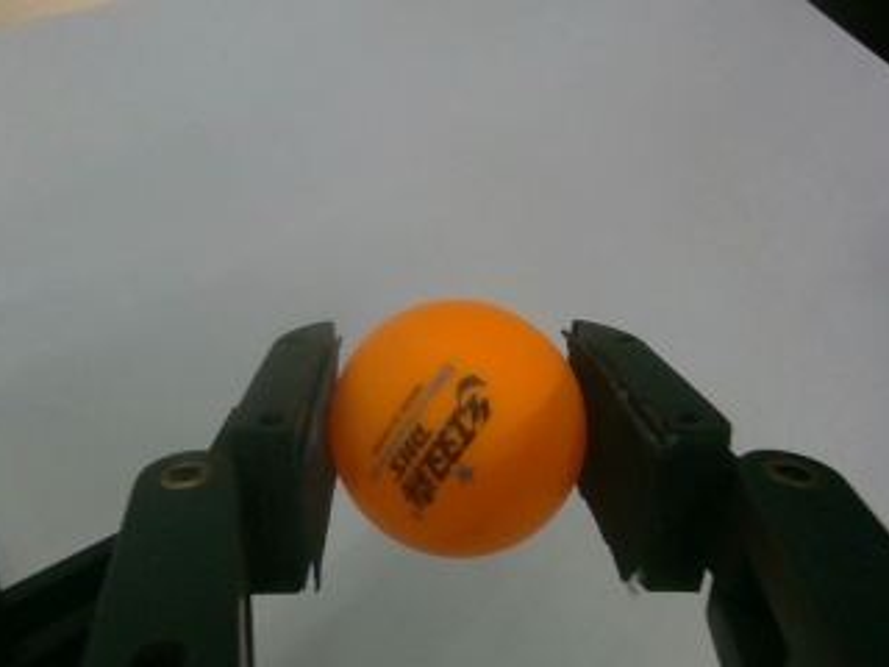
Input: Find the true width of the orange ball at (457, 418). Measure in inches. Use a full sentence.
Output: Edge to edge, the orange ball at (457, 418) spans 1.4in.
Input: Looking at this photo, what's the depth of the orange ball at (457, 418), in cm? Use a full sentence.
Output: The range from the camera to the orange ball at (457, 418) is 8.0cm.
